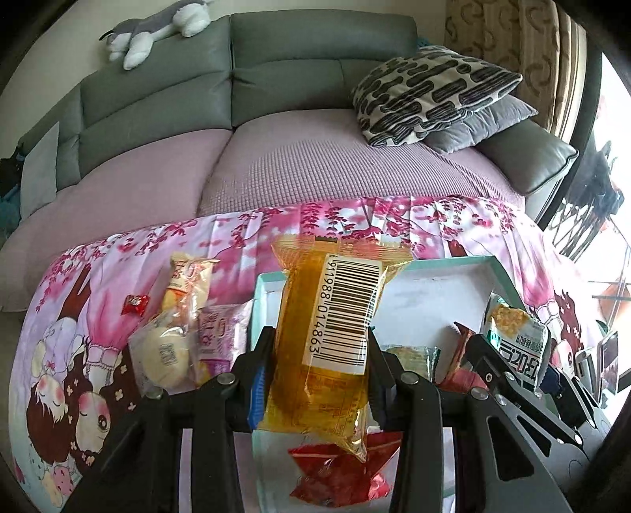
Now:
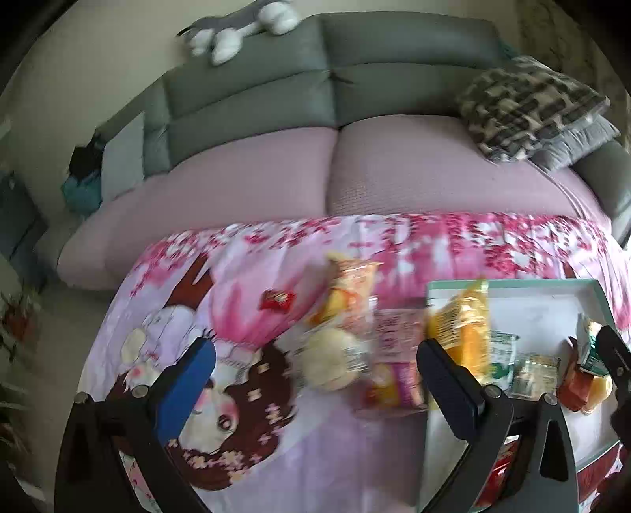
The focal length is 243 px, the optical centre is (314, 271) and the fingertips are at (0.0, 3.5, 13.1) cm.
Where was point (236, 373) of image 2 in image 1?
[106, 375]
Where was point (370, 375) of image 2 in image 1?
[191, 372]
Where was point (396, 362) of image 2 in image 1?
[211, 359]
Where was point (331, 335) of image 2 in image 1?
[152, 333]
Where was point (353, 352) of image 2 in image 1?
[166, 349]
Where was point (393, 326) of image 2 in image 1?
[213, 322]
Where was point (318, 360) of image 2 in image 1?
[144, 357]
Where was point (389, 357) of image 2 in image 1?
[206, 354]
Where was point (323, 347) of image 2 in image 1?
[145, 346]
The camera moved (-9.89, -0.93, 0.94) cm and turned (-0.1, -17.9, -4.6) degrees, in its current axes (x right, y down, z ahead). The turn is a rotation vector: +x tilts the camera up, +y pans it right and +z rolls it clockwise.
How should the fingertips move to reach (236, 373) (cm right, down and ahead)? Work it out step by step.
Same point in image 1: (106, 375)
Lens distortion: too large to triangulate
Estimated depth ≈ 24.4 cm
Right of the camera ≈ -8.8 cm
Down from the camera ≈ 11.3 cm
From the fingertips = (right, down, depth) - fingertips = (-8.8, 11.3, 24.4) - (0.0, 3.5, 13.1) = (-8.8, 7.8, 11.3) cm
Is that point where the fingertips would close? no
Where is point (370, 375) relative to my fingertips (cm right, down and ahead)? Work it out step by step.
Same point in image 1: (191, 372)
Lens distortion: too large to triangulate
Estimated depth ≈ 18.9 cm
Right of the camera ≈ 4.7 cm
Down from the camera ≈ 8.8 cm
From the fingertips = (right, down, depth) - fingertips = (4.7, 8.8, 18.9) - (0.0, 3.5, 13.1) = (4.7, 5.3, 5.8) cm
Is that point where the fingertips would close? no
